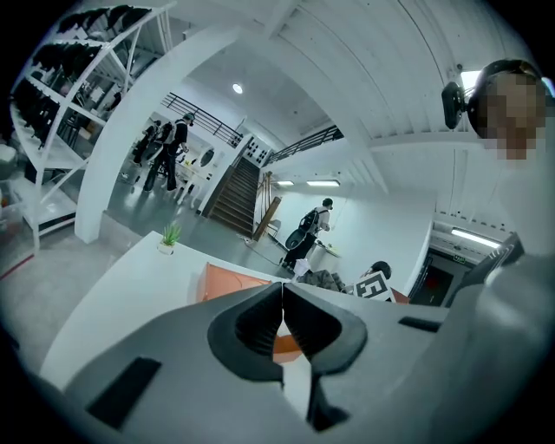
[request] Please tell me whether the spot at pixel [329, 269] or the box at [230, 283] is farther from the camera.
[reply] the spot at pixel [329, 269]
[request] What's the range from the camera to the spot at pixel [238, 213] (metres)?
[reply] 3.427 metres
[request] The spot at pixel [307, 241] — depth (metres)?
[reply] 2.531 metres
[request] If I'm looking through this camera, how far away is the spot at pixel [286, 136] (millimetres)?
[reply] 6385 millimetres
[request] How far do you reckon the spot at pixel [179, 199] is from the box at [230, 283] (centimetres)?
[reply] 285.5 centimetres
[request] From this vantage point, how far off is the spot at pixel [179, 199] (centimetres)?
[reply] 233.8 centimetres
